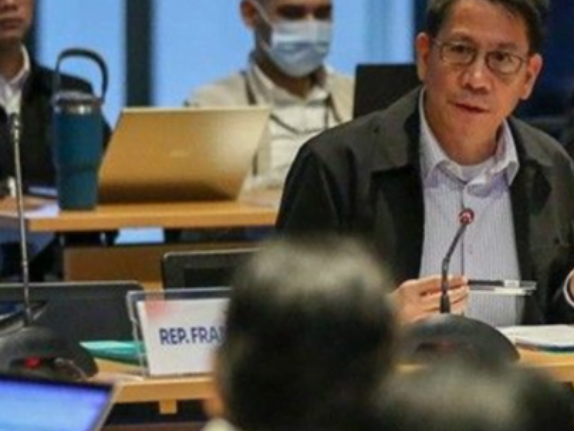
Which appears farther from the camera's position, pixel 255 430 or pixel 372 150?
pixel 372 150

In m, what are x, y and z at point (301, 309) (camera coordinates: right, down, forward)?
(0.01, 0.08, 3.94)

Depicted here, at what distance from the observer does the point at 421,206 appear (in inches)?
303

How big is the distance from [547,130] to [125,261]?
2535 mm

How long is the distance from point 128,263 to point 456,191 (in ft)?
10.6

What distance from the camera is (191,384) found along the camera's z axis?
652 cm

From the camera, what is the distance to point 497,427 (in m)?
3.33

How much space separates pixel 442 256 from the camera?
306 inches

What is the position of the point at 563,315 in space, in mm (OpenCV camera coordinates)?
(444, 160, 7735)

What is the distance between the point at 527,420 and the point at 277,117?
869 centimetres

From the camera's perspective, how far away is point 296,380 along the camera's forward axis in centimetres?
395

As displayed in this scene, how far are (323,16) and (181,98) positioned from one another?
515 centimetres

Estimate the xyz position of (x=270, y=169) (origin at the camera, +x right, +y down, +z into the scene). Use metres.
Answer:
(-0.04, -0.11, 11.88)

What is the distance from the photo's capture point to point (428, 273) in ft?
25.3

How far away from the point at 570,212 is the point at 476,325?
1.39 metres

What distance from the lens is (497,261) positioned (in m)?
7.82

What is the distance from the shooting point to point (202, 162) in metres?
10.8

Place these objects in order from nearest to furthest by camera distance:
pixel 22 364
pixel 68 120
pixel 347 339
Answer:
pixel 347 339 < pixel 22 364 < pixel 68 120

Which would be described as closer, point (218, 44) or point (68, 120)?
point (68, 120)

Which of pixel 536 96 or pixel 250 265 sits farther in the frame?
pixel 536 96

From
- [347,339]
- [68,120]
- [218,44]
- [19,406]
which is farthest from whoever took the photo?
[218,44]

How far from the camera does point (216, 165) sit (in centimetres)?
1084

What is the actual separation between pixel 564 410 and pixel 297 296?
1.33 feet
